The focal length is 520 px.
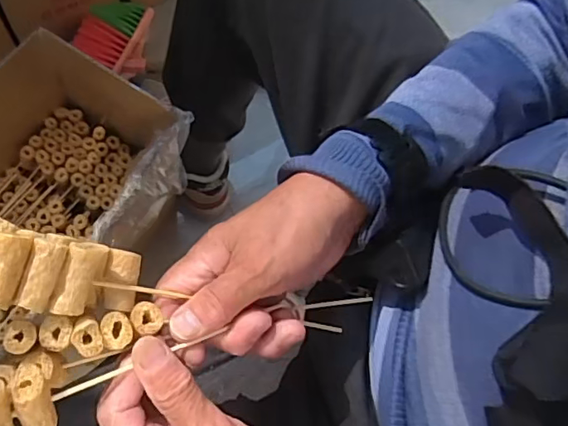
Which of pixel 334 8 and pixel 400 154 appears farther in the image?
pixel 334 8

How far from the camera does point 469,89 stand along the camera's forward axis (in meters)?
0.361

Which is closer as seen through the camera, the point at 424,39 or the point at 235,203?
the point at 424,39

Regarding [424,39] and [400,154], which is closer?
[400,154]

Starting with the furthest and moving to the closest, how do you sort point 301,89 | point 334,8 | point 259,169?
point 259,169
point 301,89
point 334,8

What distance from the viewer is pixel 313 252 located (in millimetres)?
307

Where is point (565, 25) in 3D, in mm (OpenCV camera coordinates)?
(177, -123, 372)

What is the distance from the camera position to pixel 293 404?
1.389ft

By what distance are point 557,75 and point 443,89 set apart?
78 millimetres

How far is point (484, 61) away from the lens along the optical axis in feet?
1.210

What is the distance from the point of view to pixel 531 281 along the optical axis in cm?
30.5

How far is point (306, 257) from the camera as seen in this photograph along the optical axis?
30.4 centimetres

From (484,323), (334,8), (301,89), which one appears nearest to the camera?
(484,323)

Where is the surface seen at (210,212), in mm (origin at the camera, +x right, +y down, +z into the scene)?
(-119, -1, 822)

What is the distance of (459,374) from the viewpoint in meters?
0.314

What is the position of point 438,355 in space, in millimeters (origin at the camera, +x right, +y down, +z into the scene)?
(82, 79, 327)

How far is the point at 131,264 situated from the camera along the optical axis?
298 millimetres

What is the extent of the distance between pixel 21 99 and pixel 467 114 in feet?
1.629

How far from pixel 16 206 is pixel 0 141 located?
0.091 meters

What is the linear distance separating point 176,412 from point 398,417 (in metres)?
0.149

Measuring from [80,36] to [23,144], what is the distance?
26.4 cm

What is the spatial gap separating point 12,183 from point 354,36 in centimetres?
48.2

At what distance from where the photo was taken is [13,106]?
1.905 feet
